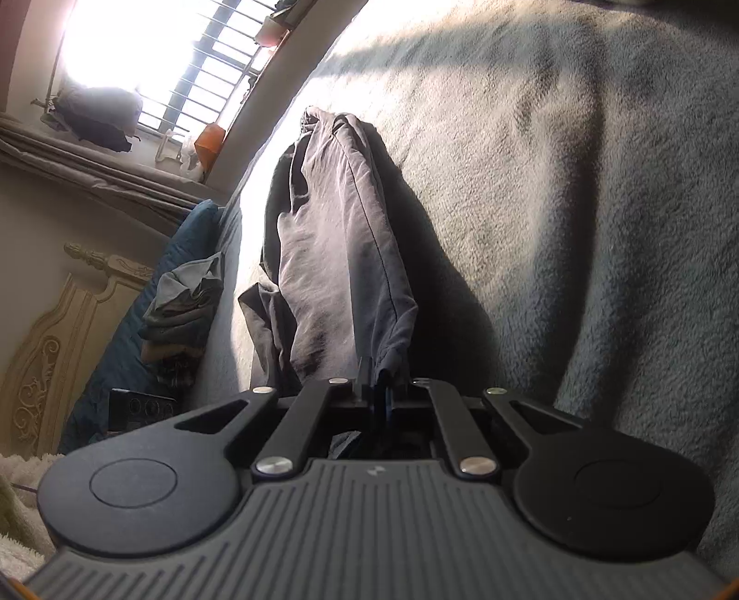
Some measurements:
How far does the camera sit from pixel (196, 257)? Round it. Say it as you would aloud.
one hundred nine centimetres

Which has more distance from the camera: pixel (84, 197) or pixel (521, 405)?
pixel (84, 197)

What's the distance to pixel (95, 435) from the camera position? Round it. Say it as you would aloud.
seventy-three centimetres

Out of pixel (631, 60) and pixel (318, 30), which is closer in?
pixel (631, 60)

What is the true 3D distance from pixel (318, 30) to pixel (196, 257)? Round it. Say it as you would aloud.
one hundred nineteen centimetres

